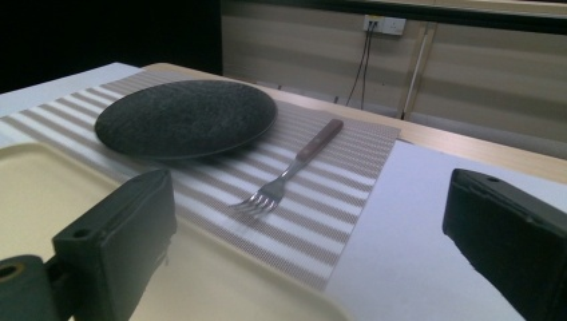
the point at (230, 250) observed depth = 8in
the point at (288, 88) observed depth = 63in
the point at (361, 234) observed depth = 9in
the point at (464, 216) observed depth = 3in
the point at (248, 79) observed depth = 66in
the point at (478, 84) observed depth = 49in
range to the point at (68, 19) = 29in
